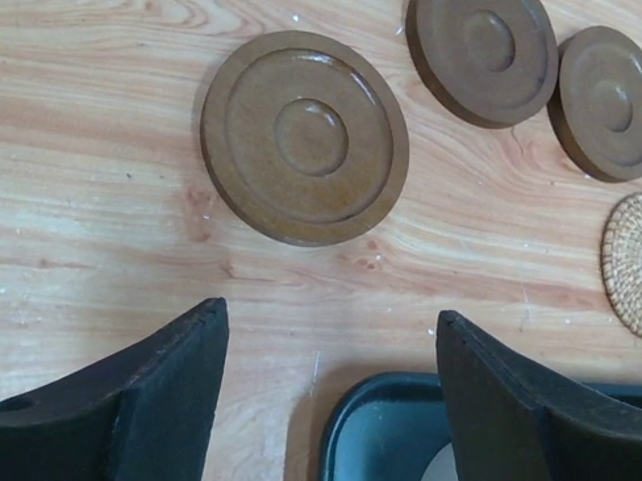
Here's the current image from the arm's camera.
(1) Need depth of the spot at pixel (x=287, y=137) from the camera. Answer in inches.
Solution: About 10.2 in from the camera.
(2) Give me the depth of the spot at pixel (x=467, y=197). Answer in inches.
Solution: I'd say 11.9 in.
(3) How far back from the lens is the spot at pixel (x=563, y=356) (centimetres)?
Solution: Roughly 31.3 cm.
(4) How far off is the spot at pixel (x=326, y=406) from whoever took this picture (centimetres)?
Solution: I'd say 24.9 cm.
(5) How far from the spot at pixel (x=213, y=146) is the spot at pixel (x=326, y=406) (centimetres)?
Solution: It comes to 13.5 cm.
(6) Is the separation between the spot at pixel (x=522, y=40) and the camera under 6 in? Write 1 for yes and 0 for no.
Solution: 0
